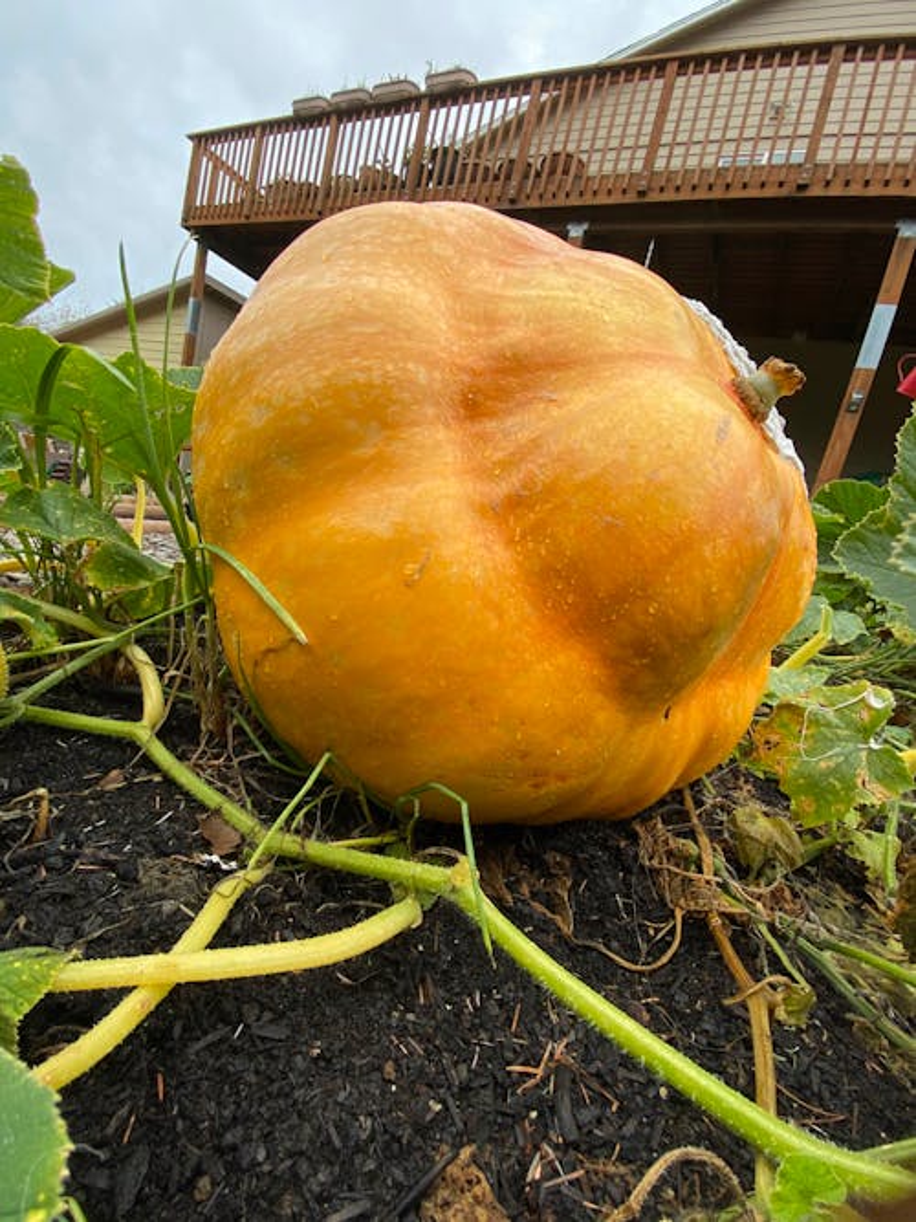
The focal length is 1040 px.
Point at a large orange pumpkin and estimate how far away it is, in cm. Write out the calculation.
Location: (491, 517)
Edge pixels: (272, 270), (717, 759)
Apparent span = √((717 − 272)² + (759 − 270)²) = 661 px
True span ≈ 57.7 cm
Depth = focal length × true span / apparent span = 1040 × 57.7 / 661 = 90.8 cm
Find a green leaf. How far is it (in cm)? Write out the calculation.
Location: (125, 411)
Edge pixels: (63, 370), (180, 449)
Apparent span = √((180 − 63)² + (449 − 370)²) = 141 px
True span ≈ 14.5 cm
Depth = focal length × true span / apparent span = 1040 × 14.5 / 141 = 107.0 cm
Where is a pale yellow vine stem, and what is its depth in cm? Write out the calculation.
Location: (240, 955)
Edge pixels: (54, 988), (420, 918)
Apparent span = √((420 − 54)² + (988 − 918)²) = 373 px
True span ≈ 25.7 cm
Depth = focal length × true span / apparent span = 1040 × 25.7 / 373 = 71.7 cm
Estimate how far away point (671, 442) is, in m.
0.873
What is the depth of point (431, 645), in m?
0.854
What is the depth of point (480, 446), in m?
0.922
